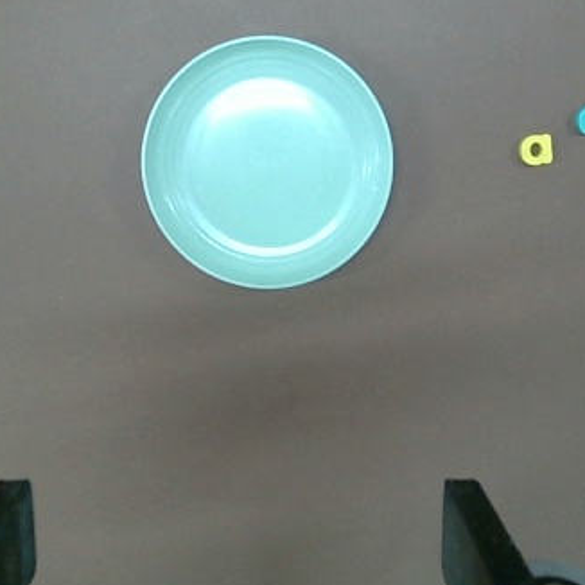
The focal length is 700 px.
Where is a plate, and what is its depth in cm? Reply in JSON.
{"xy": [268, 151], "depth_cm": 56.3}
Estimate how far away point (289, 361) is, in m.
0.594
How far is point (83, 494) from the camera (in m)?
0.613
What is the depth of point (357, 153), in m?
0.557
